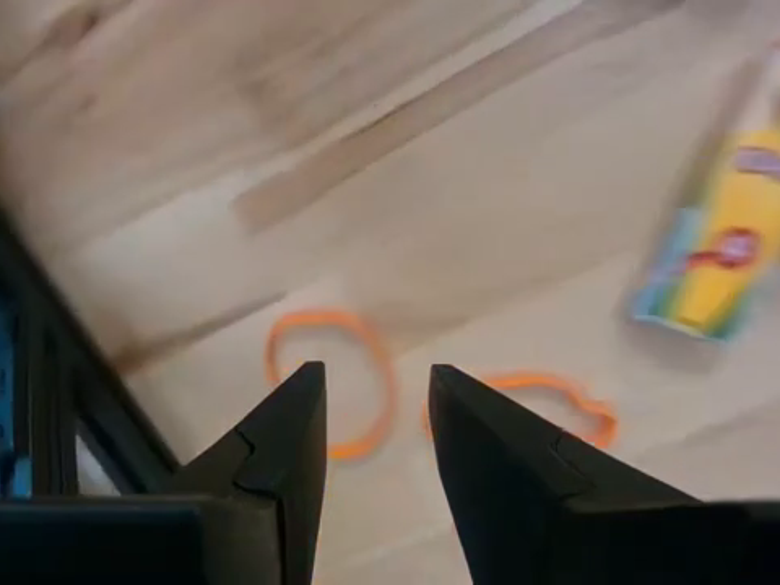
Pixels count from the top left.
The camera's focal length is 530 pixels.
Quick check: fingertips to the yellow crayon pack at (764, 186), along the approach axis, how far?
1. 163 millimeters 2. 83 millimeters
2. 83 millimeters
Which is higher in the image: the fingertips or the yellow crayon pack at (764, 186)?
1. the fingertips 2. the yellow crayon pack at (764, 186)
2. the yellow crayon pack at (764, 186)
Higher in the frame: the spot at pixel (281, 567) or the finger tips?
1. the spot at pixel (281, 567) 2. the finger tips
2. the finger tips
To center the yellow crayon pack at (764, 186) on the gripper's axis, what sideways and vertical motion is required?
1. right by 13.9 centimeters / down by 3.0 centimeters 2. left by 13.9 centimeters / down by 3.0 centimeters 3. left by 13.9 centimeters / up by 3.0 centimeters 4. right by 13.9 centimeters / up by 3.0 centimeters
4. right by 13.9 centimeters / up by 3.0 centimeters
